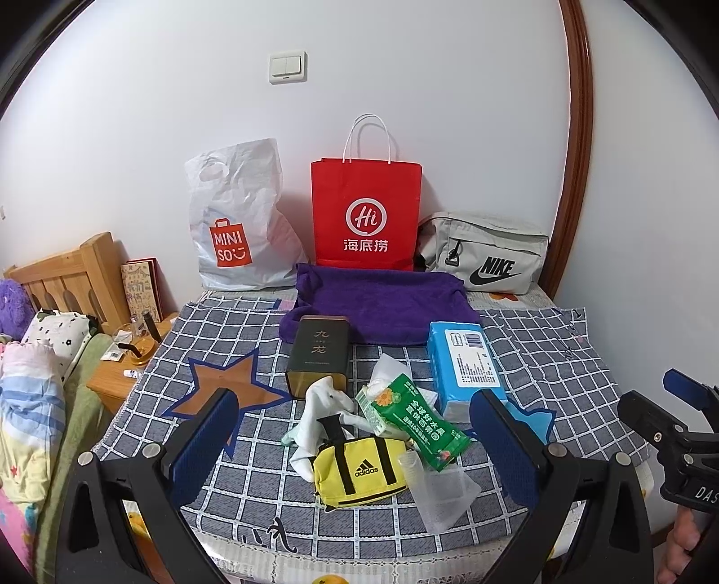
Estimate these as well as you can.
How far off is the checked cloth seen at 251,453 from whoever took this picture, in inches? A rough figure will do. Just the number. 12
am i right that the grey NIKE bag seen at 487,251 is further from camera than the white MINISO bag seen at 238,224 Yes.
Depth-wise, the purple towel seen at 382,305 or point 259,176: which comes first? point 259,176
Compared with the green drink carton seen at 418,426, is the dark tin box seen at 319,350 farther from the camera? Yes.
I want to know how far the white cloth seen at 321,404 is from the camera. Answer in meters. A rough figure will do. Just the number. 0.31
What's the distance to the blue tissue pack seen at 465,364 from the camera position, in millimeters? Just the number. 357
